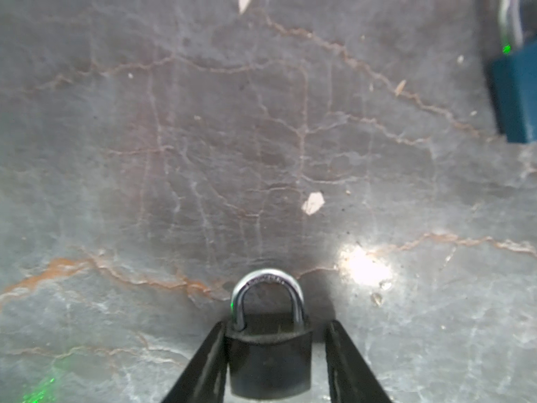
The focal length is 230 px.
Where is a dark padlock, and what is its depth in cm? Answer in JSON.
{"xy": [268, 340], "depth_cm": 8.2}
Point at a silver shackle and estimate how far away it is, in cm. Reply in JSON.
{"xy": [265, 275], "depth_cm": 8.7}
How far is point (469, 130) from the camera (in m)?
0.074
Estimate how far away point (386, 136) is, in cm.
7.5
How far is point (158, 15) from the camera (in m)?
0.065
